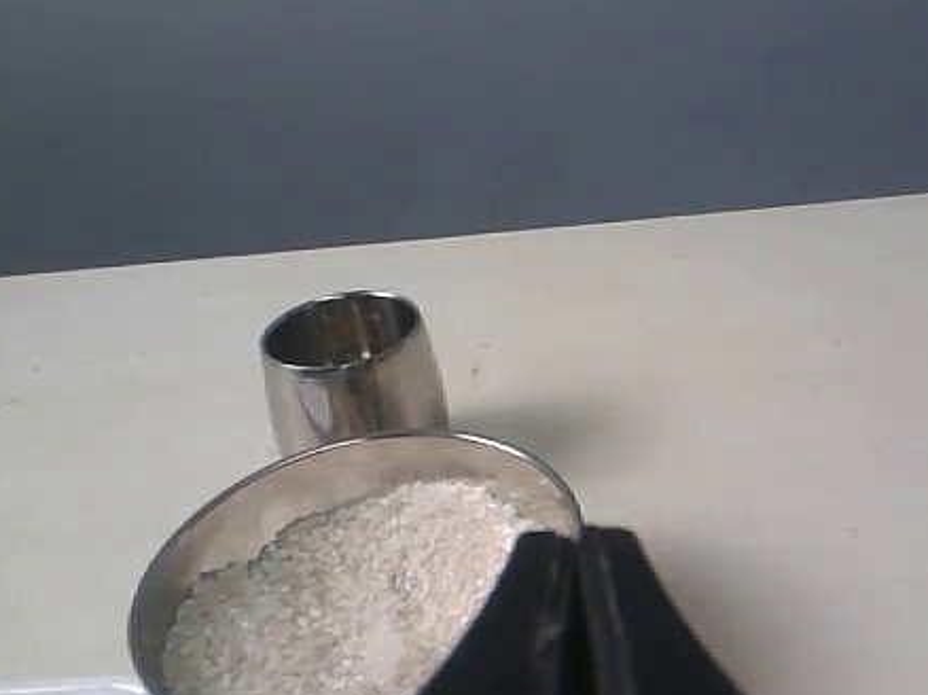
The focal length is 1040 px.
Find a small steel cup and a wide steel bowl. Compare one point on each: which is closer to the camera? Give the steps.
Small steel cup: pixel (348, 371), depth: about 41.1 cm
Wide steel bowl: pixel (193, 573), depth: about 34.4 cm
Comparison: 34.4 < 41.1
Closer: wide steel bowl
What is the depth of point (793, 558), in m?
0.404
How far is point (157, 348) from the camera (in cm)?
60.3
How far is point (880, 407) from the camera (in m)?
0.488
